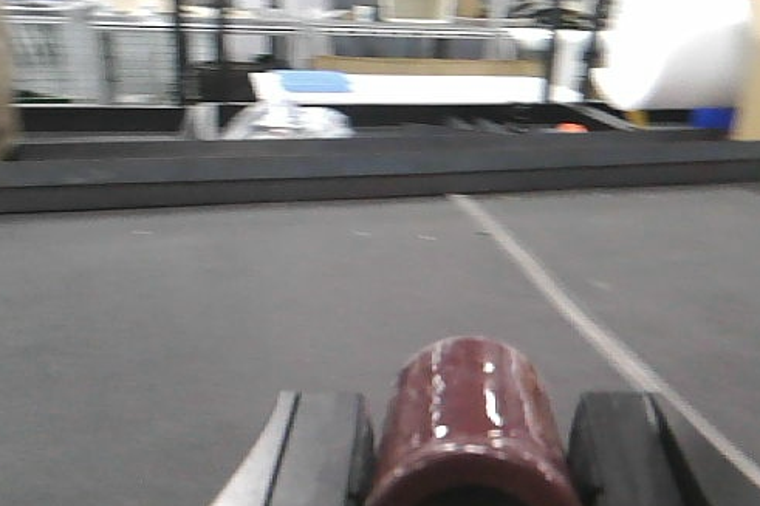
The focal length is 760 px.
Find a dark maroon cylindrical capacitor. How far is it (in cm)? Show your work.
Pixel: (468, 435)
Edge pixels: (370, 486), (575, 486)
Size in pixels = 575 - 370 = 205 px
Actual size ~ 2.5 cm
Depth = focal length * actual size / size in pixels = 760 * 2.5 / 205 = 9.3 cm
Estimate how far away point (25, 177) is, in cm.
123.9
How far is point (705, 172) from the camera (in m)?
1.438
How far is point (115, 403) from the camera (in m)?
0.682
